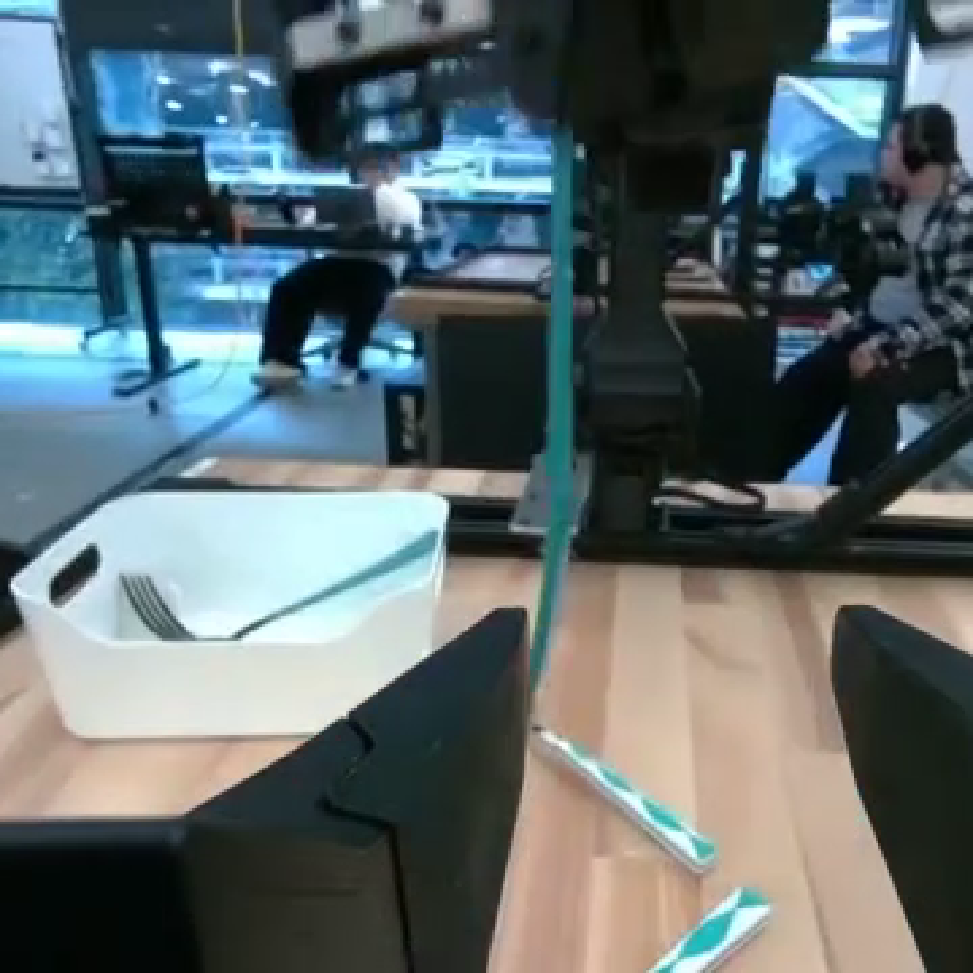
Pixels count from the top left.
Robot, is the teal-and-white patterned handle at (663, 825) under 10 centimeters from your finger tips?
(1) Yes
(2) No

2

